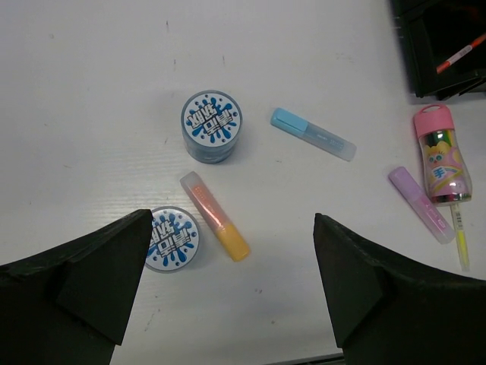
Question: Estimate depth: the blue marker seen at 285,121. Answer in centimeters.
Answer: 37.4cm.

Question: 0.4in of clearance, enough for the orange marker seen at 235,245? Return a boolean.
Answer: False

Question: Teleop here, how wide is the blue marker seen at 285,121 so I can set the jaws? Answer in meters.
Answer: 0.024m.

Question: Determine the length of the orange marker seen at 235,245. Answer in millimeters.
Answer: 117mm.

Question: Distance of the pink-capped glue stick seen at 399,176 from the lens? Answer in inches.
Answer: 15.1in.

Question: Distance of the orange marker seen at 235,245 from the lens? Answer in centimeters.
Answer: 34.1cm.

